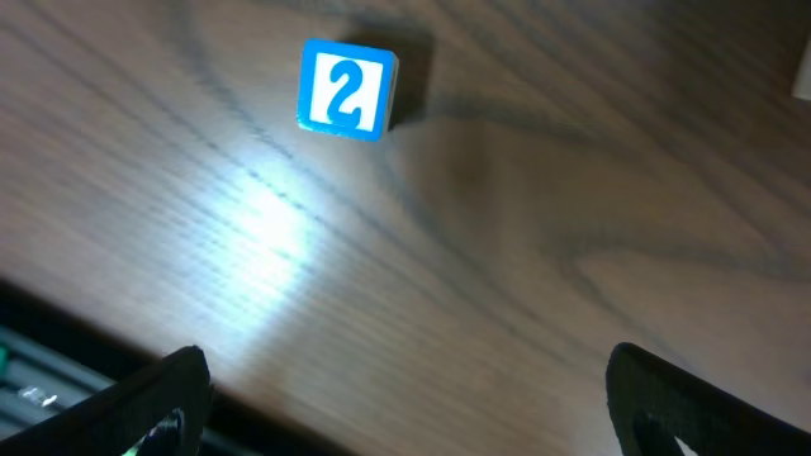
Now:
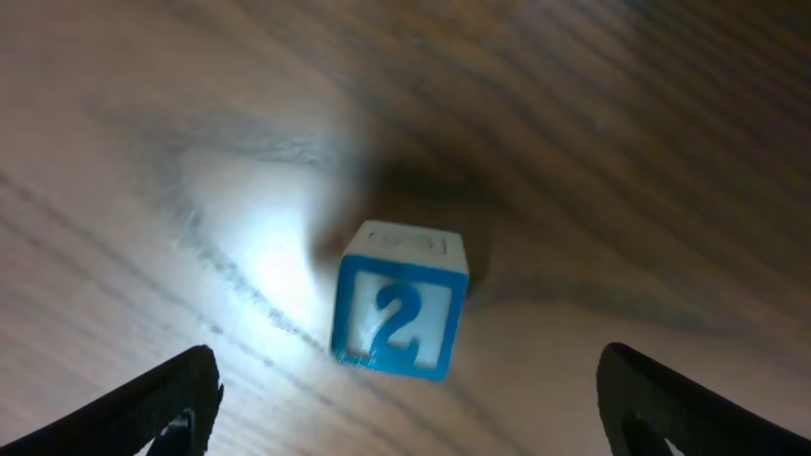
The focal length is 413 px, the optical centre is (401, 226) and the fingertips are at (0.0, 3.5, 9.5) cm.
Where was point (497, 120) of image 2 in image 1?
out of view
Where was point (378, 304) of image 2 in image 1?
[331, 79]
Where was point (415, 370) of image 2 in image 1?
[357, 133]
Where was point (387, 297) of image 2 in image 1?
[338, 72]
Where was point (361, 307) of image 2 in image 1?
[319, 82]
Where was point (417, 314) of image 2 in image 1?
[359, 87]
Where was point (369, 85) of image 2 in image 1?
out of view
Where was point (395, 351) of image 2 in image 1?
[344, 119]
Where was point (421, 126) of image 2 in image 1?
out of view
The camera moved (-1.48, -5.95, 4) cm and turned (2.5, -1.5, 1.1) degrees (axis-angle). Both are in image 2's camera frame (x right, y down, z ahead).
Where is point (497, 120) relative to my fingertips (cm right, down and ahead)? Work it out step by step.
In image 1: out of view, so can't triangulate
Depth ≈ 11.3 cm
Right of the camera = (x - centre x) * depth / focal length = (497 - 401) * 11.3 / 413 = 2.6 cm
Down from the camera = (y - centre y) * depth / focal length = (120 - 226) * 11.3 / 413 = -2.9 cm
Offset = (right, down, depth) - fingertips = (2.6, -2.9, 11.3) - (0.0, 3.5, 9.5) = (2.6, -6.4, 1.8) cm
Would the fingertips close on that exact spot? no
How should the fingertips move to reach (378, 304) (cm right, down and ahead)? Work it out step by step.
In image 1: (331, 79)
Lens distortion: small
Without the rotation = (331, 79) rotated by (-2.5, 1.5, -1.1) degrees = (340, 101)
Shift in y = 101 - 304 = -203 px
Pixels from centre = 101 - 226 = -125 px
Depth = (focal length * move down - pixels from centre * move ahead) / shift = (413 * (-5.95) - (-125) * 4) / (-203) = (-2457.35 - (-500)) / (-203) = -1957.35 / (-203) = 9.6 cm
Right of the camera = (x - centre x) * depth / focal length = (378 - 401) * 9.6 / 413 = -0.5 cm
Down from the camera = (y - centre y) * depth / focal length = (304 - 226) * 9.6 / 413 = 1.8 cm
Offset = (right, down, depth) - fingertips = (-0.5, 1.8, 9.6) - (0.0, 3.5, 9.5) = (-0.5, -1.7, 0.1) cm
Would the fingertips close on that exact spot? maybe
